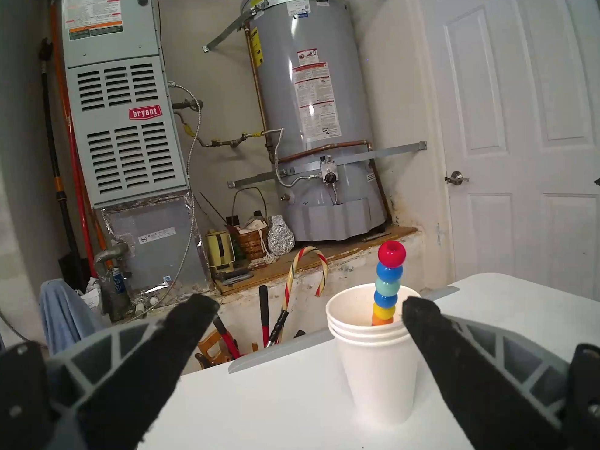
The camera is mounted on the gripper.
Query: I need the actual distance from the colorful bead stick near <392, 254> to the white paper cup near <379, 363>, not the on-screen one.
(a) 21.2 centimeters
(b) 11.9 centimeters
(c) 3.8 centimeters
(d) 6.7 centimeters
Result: (b)
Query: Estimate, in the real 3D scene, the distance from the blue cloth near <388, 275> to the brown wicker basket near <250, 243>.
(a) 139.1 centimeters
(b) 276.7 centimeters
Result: (a)
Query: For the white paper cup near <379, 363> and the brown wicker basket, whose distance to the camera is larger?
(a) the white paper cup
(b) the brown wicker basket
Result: (b)
